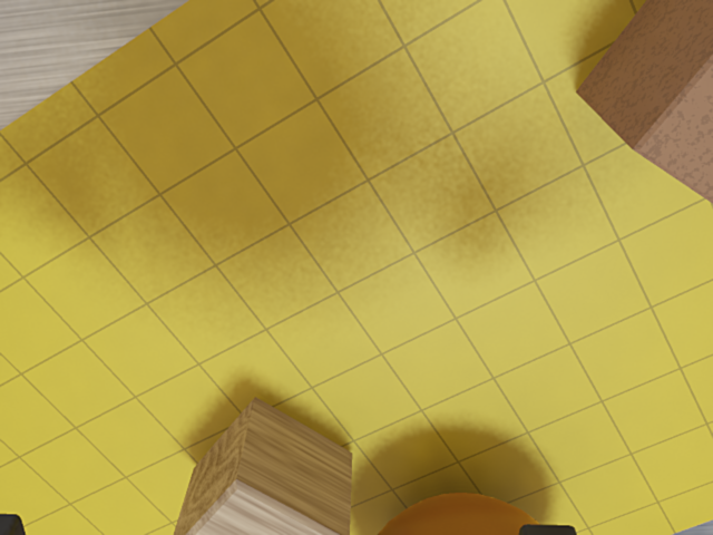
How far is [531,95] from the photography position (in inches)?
6.46

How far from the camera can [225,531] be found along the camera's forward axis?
0.604 feet

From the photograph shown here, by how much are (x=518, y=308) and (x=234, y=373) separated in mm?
83

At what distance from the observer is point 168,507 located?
230mm

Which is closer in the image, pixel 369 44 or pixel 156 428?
pixel 369 44

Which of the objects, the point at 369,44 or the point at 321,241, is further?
the point at 321,241

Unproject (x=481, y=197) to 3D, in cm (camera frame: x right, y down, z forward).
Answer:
(3.1, -1.7, 17.7)

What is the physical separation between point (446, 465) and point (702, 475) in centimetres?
8.0

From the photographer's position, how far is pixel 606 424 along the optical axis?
0.210 m

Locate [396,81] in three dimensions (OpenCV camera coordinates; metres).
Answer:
(0.009, -0.043, 0.163)

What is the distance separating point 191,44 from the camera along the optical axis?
16.0 centimetres

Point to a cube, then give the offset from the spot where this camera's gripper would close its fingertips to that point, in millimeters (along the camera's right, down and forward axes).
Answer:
[269, 480], offset (-8, 8, 58)

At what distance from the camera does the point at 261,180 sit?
0.576 feet

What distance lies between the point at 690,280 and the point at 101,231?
0.155 metres

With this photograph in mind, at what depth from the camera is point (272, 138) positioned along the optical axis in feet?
0.559

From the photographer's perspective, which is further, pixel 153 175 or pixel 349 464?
pixel 349 464

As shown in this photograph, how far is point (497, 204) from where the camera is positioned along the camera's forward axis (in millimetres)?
177

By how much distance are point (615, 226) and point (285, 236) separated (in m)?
0.084
